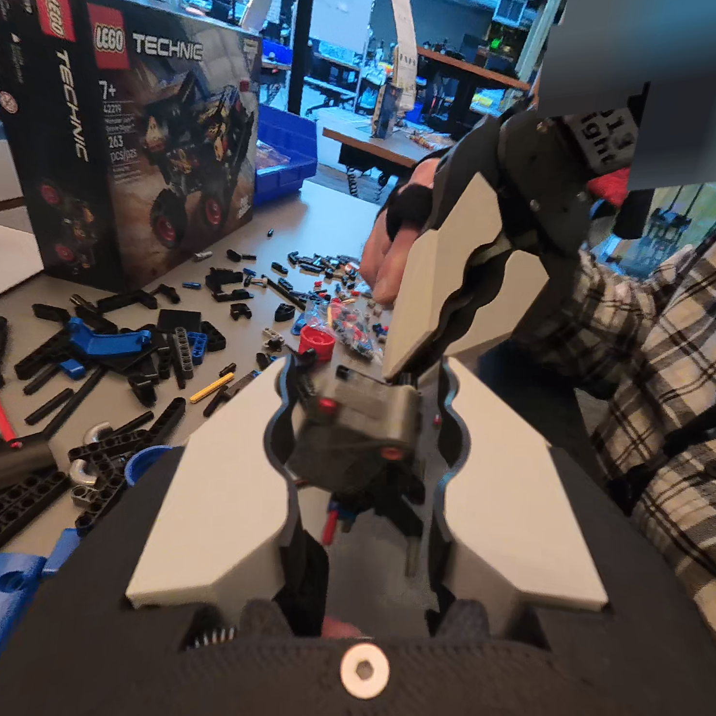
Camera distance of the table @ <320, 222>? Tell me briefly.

Maybe 62.8 centimetres.

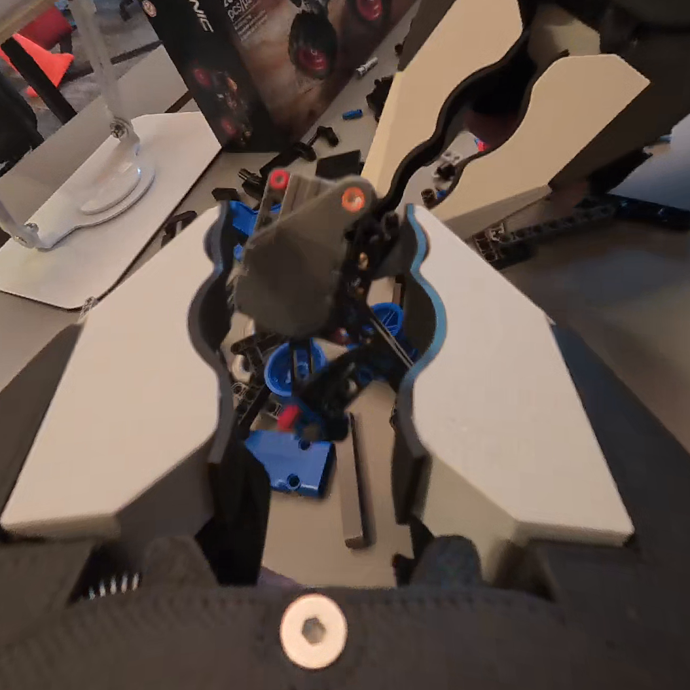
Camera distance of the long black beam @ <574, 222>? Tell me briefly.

Maybe 25.7 centimetres.

